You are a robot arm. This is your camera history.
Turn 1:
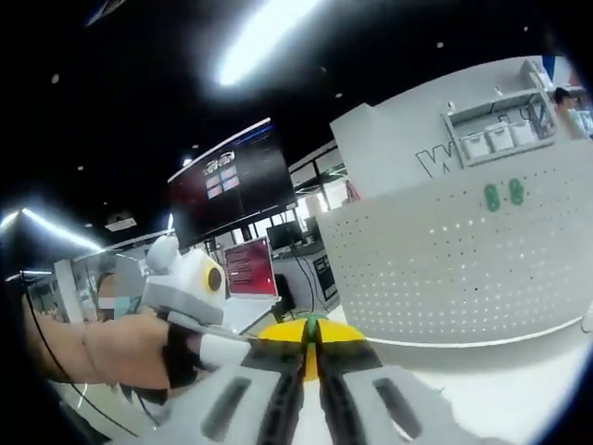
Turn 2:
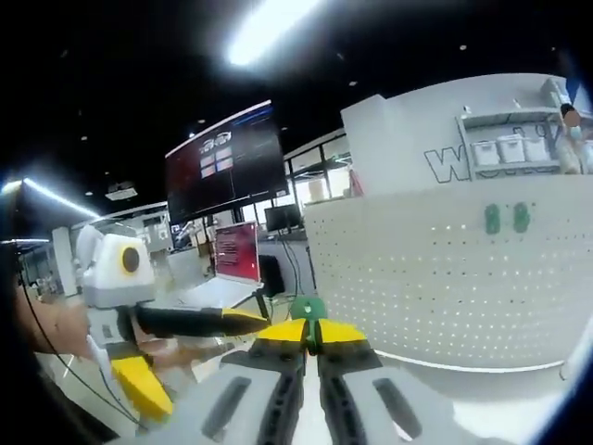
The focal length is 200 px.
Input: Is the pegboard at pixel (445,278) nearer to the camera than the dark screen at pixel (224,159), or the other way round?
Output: the pegboard
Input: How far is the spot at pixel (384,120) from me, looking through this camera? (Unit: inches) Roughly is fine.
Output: 92 inches
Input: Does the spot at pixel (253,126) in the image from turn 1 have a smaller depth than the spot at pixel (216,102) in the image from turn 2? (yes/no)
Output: yes
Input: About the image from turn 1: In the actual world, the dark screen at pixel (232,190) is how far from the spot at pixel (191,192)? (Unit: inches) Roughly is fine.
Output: 9 inches
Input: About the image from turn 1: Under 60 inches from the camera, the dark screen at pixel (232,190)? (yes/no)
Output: yes
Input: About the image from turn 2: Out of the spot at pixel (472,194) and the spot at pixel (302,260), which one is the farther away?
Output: the spot at pixel (302,260)
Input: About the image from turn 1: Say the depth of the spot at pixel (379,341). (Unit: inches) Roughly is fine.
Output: 17 inches
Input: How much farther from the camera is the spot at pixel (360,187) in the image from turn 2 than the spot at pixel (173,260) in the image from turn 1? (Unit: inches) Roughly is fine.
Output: 103 inches
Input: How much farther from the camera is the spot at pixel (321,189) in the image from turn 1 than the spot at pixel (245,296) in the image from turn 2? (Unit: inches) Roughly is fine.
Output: 142 inches
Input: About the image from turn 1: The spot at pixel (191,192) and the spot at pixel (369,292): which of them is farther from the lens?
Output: the spot at pixel (191,192)
